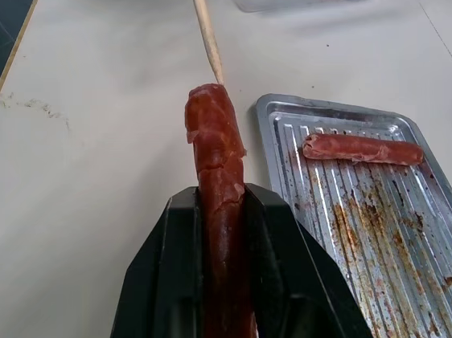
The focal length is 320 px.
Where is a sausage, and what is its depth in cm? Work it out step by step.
Position in the image: (320, 147)
Edge pixels: (362, 160), (364, 137)
Span in pixels = sqrt((364 - 362)**2 + (160 - 137)**2) = 23 px
Actual span ~ 1.7 cm
Depth = focal length * actual span / span in pixels = 320 * 1.7 / 23 = 23.7 cm
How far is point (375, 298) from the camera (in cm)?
18.8
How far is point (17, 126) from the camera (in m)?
0.20
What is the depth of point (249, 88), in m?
0.26
